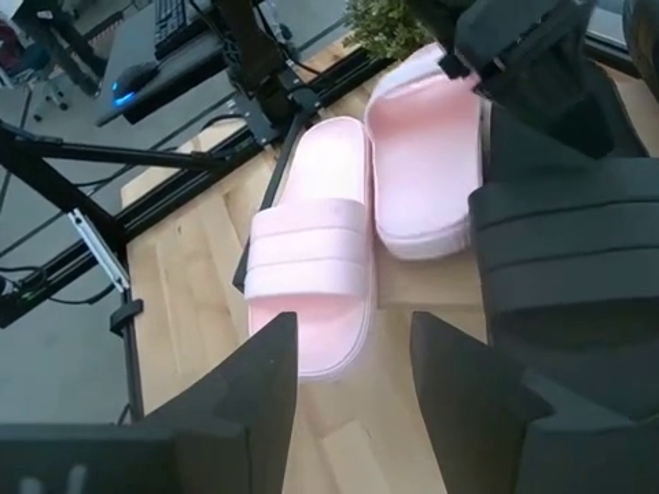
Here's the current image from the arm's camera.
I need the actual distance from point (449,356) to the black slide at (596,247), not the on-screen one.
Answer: ~0.18 metres
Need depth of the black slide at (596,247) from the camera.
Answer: ~0.23 metres
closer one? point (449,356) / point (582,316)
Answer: point (449,356)
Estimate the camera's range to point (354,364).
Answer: ~0.29 metres
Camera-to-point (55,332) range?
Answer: ~2.22 metres
